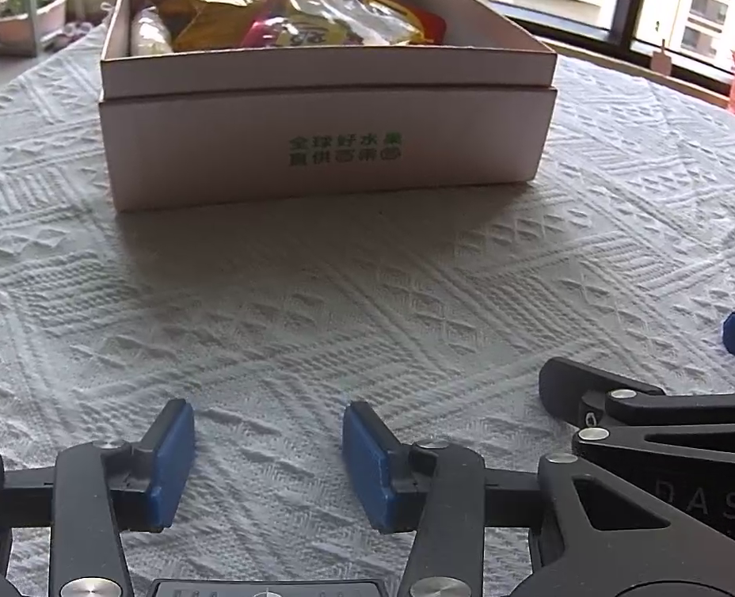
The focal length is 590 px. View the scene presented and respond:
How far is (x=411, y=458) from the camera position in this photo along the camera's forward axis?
0.357 feet

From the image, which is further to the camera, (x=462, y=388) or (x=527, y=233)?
(x=527, y=233)

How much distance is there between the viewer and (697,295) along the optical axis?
243mm

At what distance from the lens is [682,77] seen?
1693 millimetres

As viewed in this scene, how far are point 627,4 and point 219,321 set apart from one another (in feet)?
6.348

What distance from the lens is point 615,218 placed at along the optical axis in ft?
0.915

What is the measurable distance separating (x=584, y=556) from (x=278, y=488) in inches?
4.03

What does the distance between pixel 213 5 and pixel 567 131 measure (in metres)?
0.221

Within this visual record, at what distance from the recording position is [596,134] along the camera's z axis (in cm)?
34.8

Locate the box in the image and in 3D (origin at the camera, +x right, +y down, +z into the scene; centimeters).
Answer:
[327,150], at (-1.6, -6.1, 24.1)

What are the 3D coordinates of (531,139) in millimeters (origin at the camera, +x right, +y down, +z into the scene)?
(80, -74, 269)

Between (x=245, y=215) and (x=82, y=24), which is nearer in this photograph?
(x=245, y=215)

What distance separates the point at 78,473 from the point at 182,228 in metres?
0.160

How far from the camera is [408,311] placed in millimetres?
213

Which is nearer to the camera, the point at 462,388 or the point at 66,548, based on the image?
the point at 66,548

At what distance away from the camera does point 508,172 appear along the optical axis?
27.8 cm

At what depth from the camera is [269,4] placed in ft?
0.931

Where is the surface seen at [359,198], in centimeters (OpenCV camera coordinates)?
(-0.3, -4.4, 26.0)
